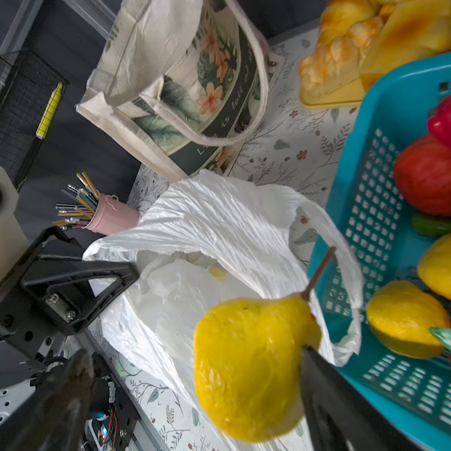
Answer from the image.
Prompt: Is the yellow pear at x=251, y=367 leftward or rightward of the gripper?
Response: right

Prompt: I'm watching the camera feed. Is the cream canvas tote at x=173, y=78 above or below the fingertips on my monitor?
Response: Above.

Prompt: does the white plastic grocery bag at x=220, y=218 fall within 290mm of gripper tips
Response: Yep.

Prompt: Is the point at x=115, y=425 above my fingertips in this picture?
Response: Nope.

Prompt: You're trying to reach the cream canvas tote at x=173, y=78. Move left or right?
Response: left

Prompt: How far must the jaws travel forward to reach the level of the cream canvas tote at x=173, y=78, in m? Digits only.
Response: 0.271

